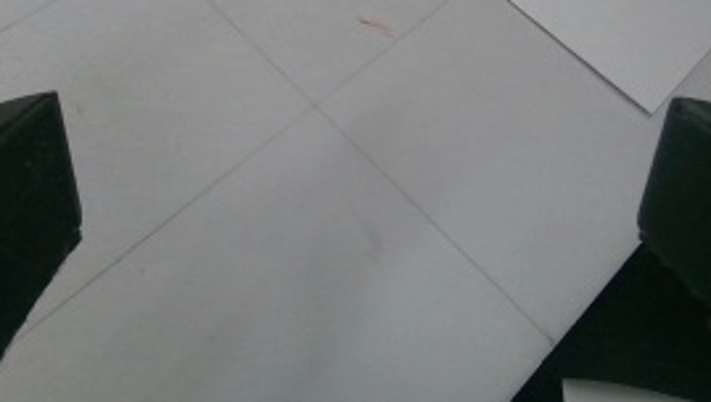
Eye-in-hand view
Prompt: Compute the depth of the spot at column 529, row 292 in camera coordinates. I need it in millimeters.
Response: It's 184 mm away.

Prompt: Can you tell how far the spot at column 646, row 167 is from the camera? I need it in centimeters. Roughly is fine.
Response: It's 21 cm away.

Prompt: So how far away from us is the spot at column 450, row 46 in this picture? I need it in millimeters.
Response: Around 212 mm.

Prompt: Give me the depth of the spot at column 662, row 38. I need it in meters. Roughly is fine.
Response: Approximately 0.23 m.

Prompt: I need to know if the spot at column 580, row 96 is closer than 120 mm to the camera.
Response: No

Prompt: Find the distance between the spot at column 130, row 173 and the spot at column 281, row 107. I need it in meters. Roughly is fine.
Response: About 0.05 m, straight-line.

